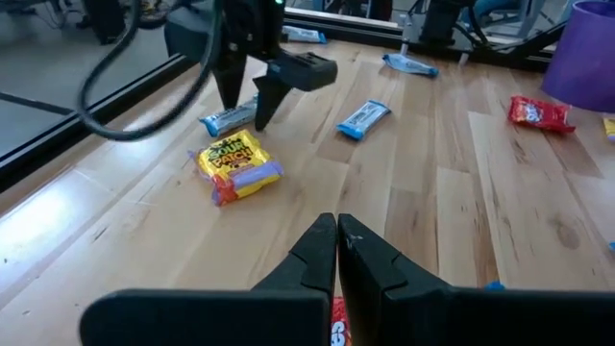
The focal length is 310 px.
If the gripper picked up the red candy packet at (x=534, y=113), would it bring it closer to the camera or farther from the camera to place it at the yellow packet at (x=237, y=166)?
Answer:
closer
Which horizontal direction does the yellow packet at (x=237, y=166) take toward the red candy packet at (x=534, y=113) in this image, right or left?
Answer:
right
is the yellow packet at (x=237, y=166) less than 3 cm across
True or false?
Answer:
false
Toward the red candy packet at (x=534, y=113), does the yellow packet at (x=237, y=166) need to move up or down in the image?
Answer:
up
